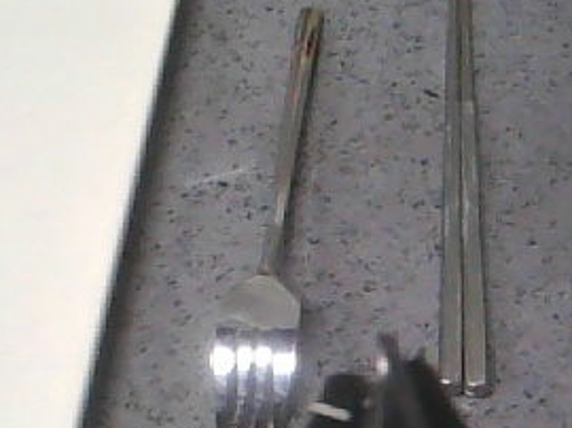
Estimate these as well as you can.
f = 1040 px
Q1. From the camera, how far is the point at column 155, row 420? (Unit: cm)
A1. Roughly 30 cm

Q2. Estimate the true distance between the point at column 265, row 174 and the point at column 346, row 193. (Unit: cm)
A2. Roughly 3 cm

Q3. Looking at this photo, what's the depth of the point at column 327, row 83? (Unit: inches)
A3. Roughly 15 in

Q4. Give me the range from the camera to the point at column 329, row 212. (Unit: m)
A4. Roughly 0.35 m

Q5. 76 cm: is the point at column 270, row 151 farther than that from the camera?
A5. No

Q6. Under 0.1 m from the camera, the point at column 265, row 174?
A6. No

